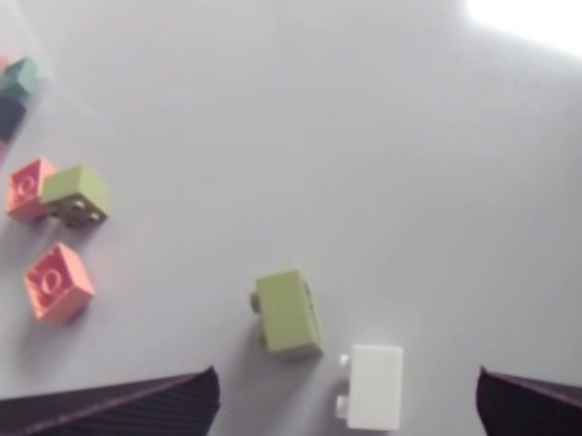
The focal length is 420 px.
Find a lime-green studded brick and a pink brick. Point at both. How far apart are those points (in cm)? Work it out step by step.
Lime-green studded brick: at (282, 302), depth ≈ 16.6 cm
Pink brick: at (58, 286), depth ≈ 18.5 cm
Gap in the image plane ≈ 12.6 cm
Depth gap = 18.5 - 16.6 = 1.9 cm
Total distance = sqrt(gap in the image plane^2 + depth gap^2) = sqrt(12.6^2 + 1.9^2) = 12.7 cm
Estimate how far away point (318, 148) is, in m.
0.225
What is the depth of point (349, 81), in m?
0.240
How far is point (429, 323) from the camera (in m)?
0.192
